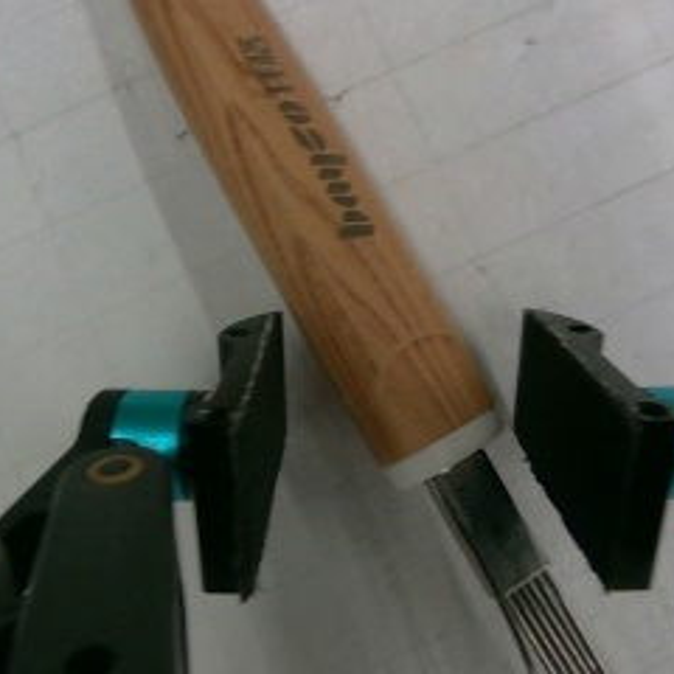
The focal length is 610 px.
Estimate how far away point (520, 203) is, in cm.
11.0
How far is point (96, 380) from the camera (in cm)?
11.1
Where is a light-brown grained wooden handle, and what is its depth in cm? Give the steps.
Pixel: (391, 349)
Edge pixels: (259, 251), (371, 186)
Apparent size = √((371 − 259)² + (251 − 186)²) = 129 px
True size ≈ 2.0 cm
Depth = focal length × true size ÷ apparent size = 610 × 2.0 ÷ 129 = 9.5 cm
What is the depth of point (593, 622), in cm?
10.4
